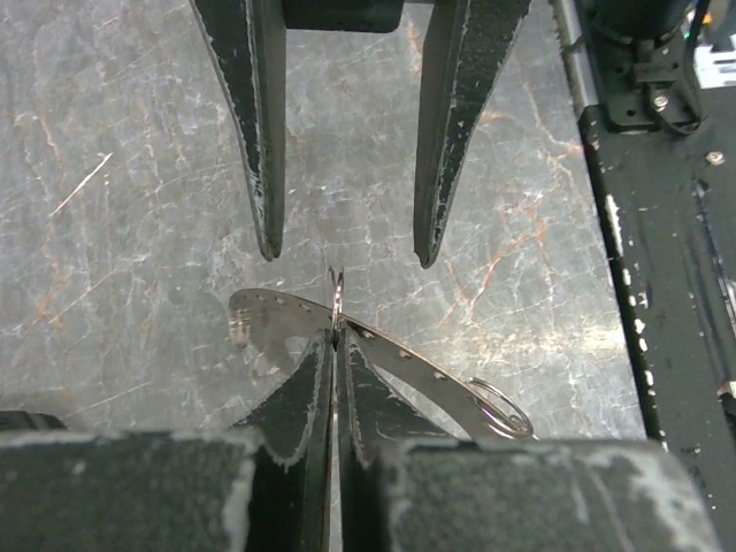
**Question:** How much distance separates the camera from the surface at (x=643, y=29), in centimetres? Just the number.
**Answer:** 37.7

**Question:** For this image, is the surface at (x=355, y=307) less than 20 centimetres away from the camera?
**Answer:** No.

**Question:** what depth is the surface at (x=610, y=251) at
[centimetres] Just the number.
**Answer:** 35.0

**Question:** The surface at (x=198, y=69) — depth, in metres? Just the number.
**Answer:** 0.419

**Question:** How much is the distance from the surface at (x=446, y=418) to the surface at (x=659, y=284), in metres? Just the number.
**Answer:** 0.167

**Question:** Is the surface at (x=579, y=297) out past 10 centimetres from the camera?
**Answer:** Yes.

